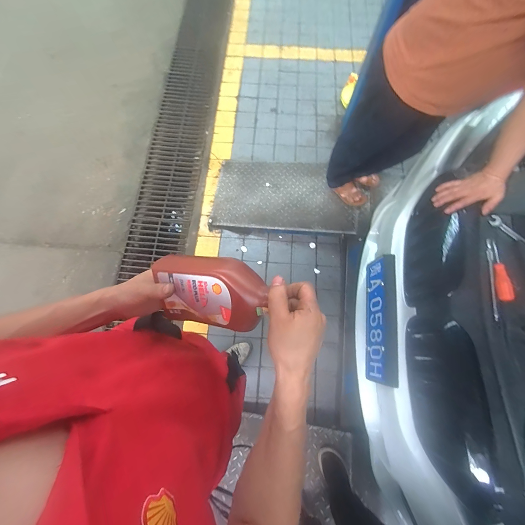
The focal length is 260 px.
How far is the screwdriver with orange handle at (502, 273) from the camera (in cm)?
65.3
